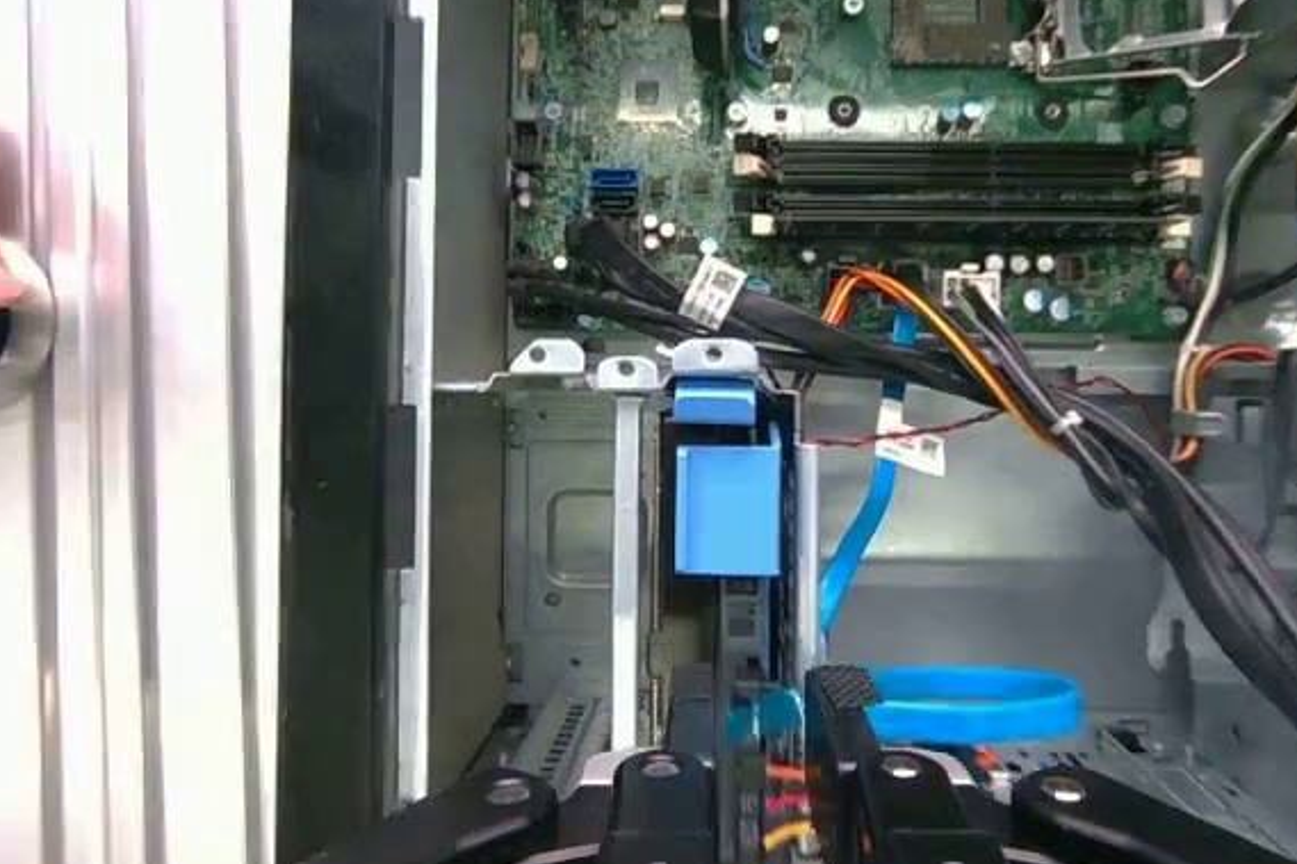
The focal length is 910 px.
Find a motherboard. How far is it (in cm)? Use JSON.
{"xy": [814, 53], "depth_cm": 32.6}
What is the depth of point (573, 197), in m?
0.325
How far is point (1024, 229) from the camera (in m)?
0.304
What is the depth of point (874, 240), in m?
0.316
